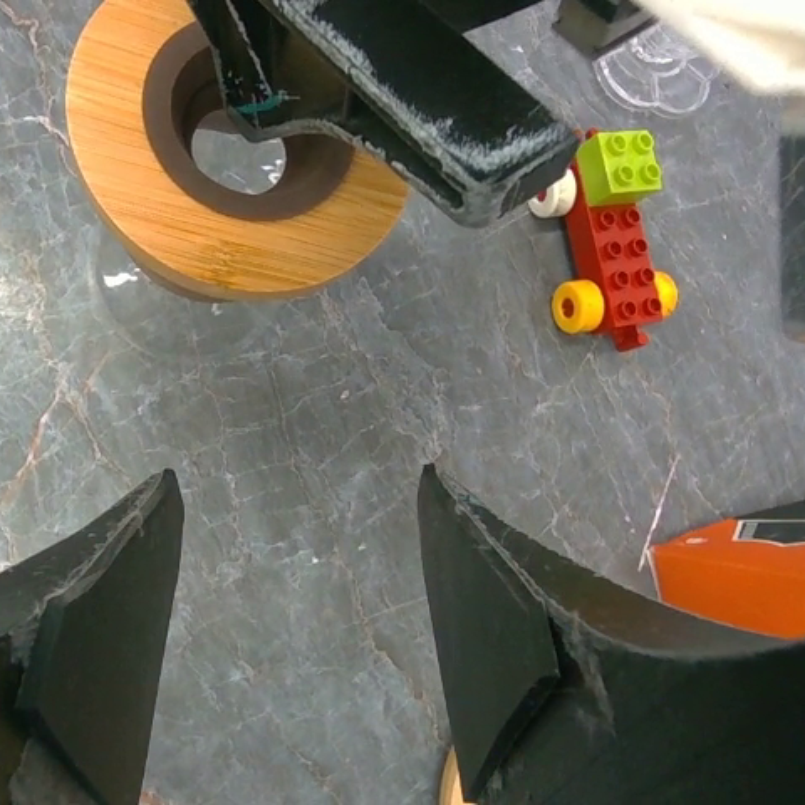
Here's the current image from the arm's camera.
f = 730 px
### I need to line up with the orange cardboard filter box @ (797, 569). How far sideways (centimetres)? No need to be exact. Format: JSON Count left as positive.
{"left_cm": -21}

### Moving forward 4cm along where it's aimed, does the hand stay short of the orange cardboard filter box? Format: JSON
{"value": true}

